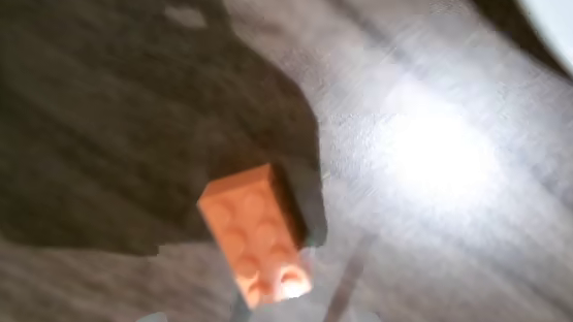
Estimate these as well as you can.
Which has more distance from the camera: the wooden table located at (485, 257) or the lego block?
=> The wooden table.
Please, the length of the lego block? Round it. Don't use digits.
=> Three centimetres.
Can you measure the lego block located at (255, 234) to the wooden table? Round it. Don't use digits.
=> Seven centimetres.
